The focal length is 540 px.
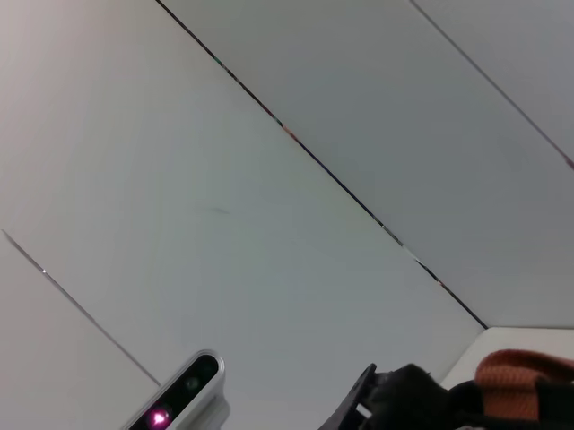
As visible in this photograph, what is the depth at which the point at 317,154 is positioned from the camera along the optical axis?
82.8 centimetres

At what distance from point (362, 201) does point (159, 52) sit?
386mm

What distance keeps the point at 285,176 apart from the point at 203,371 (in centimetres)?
52.6

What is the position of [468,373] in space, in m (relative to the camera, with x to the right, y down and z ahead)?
(0.253, 0.226, 0.789)

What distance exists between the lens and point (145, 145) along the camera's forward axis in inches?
31.87

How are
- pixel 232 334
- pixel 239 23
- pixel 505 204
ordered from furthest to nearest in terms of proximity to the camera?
pixel 232 334 > pixel 239 23 > pixel 505 204

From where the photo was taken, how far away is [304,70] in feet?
2.216

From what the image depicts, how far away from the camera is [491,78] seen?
1.525 ft

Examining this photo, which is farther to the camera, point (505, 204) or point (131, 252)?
point (131, 252)

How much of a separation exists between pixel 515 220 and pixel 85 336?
0.572 meters

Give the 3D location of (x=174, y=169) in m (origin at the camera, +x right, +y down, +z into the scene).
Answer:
(-0.177, -0.070, 0.811)

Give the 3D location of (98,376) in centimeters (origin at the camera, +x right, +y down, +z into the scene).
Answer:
(-26.5, 21.9, 74.7)

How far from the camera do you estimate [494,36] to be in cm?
43.0

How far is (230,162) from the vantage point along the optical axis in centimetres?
82.7

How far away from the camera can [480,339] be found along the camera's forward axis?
84.4 centimetres

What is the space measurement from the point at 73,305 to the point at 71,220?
12.0 cm

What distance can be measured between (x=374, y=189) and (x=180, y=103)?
320mm

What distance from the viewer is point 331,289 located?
2.705ft

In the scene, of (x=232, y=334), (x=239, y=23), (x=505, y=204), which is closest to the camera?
(x=505, y=204)

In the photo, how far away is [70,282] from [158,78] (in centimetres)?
32.7

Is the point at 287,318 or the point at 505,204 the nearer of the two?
the point at 505,204

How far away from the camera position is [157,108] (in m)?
0.820

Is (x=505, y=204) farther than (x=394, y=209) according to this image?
No
